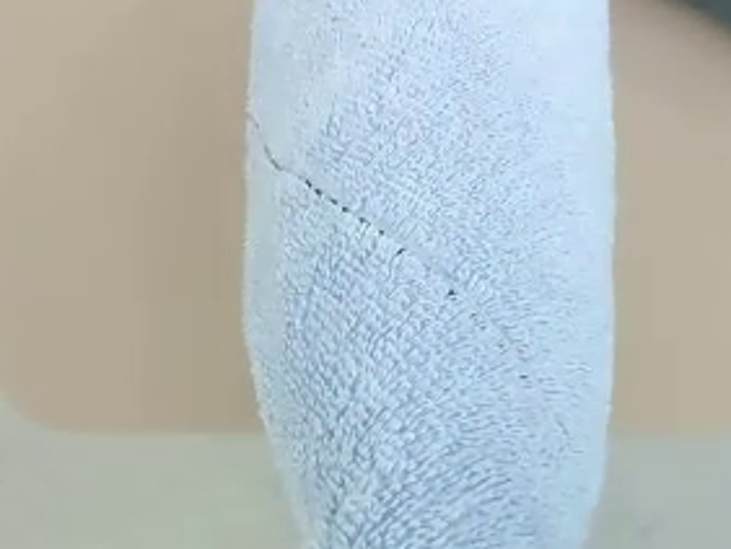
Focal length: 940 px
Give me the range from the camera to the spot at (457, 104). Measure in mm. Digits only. 129
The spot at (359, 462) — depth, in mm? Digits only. 118
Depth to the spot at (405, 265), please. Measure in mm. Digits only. 124
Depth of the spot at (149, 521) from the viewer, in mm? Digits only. 1579
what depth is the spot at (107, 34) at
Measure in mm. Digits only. 462
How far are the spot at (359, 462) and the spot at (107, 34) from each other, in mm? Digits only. 397
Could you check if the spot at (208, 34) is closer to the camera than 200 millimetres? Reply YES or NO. NO
